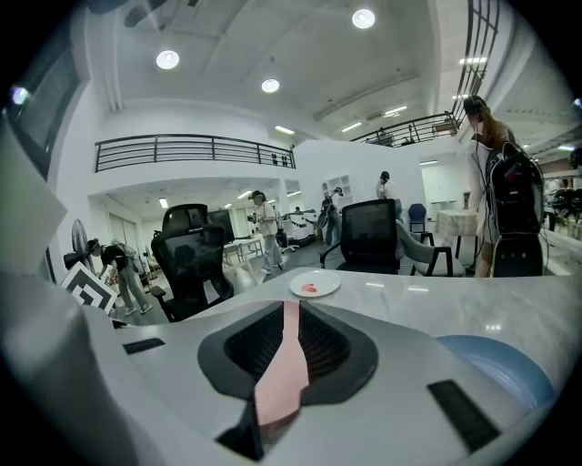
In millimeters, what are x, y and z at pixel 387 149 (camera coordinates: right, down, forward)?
(2464, -2192, 2794)

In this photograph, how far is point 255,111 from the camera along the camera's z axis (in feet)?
12.248

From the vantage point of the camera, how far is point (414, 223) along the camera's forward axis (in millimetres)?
2594

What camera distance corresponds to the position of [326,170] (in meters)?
3.955

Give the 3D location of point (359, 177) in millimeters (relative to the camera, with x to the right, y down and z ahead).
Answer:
(1834, -1545, 3371)

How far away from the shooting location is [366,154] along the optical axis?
123.80 inches

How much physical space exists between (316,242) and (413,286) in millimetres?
3810

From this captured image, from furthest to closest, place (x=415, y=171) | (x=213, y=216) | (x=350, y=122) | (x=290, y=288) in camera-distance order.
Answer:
(x=350, y=122)
(x=415, y=171)
(x=213, y=216)
(x=290, y=288)

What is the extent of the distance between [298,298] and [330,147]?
4.556 metres

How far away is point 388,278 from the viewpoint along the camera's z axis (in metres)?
0.325

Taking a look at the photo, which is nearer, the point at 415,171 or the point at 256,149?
the point at 415,171

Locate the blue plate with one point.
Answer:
(496, 365)

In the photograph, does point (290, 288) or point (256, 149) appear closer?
point (290, 288)

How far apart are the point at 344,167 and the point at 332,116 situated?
145.64 inches

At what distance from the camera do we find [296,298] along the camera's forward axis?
34.3 centimetres

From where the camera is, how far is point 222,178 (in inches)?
130.72

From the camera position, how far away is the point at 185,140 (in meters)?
2.576

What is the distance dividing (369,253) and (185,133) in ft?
15.395
